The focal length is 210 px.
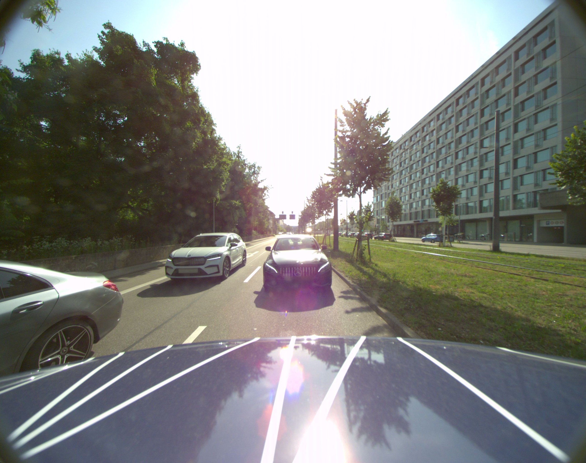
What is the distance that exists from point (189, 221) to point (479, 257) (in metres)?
20.5

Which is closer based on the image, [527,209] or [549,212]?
[549,212]

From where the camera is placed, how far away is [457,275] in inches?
284

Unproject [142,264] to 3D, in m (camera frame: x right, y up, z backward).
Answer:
(-7.53, -1.53, -10.20)

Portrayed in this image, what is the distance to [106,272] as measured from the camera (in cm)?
821

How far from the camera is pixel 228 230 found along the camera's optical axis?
88.6 ft

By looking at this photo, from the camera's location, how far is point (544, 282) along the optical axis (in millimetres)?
6178

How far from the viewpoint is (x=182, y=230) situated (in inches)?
666

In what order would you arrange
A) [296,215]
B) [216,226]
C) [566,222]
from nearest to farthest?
[216,226], [566,222], [296,215]

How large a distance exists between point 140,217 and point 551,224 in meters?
54.2

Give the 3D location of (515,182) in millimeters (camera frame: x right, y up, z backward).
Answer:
(34900, 8064, -32390)

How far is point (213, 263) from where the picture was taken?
258 inches

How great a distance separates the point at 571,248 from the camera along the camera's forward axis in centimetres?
2209

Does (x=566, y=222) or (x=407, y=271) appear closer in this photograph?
(x=407, y=271)

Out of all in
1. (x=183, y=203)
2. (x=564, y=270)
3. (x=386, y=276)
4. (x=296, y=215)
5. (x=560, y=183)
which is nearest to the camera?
(x=386, y=276)

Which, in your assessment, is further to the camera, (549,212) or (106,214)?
(549,212)

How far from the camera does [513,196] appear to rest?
32.6m

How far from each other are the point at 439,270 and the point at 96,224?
1475 centimetres

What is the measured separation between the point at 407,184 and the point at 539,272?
6294 centimetres

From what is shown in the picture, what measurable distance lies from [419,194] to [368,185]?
58.1 meters

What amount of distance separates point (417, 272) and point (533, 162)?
3932cm

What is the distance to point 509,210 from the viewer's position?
3303 centimetres

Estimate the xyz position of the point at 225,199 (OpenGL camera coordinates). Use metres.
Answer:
(-8.84, 4.41, -26.38)
